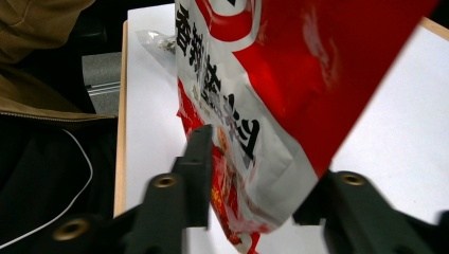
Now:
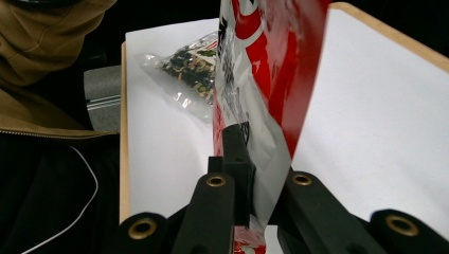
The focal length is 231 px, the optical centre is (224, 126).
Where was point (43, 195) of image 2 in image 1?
[28, 182]
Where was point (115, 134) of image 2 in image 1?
[113, 119]
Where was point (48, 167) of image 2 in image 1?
[35, 151]
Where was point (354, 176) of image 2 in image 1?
[382, 173]
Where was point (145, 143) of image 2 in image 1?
[145, 128]
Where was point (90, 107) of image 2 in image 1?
[91, 93]
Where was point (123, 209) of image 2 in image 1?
[118, 200]
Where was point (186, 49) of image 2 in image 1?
hidden
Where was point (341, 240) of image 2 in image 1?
on the gripper
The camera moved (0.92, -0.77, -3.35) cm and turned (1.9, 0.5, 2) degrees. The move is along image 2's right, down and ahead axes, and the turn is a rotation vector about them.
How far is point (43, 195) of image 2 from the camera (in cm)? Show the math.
Same point in image 1: (28, 182)
Lens distortion: small
Without the rotation = (28, 182) rotated by (-1.9, -0.5, -2) degrees = (25, 198)
Shift in x = 25 - 43 = -18 px
Pixels from centre = 25 - 224 = -199 px
Depth = (focal length * move right - pixels from centre * move ahead) / shift = (231 * 0.92 - (-199) * (-3.35)) / (-18) = (212.52 - 666.65) / (-18) = -454.13 / (-18) = 25.2 cm
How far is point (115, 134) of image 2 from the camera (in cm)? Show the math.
Same point in image 1: (113, 119)
Lens distortion: small
Without the rotation = (113, 119) rotated by (-1.9, -0.5, -2) degrees = (110, 131)
Shift in x = 110 - 115 = -5 px, too small to triangulate
Depth ~ 41.0 cm
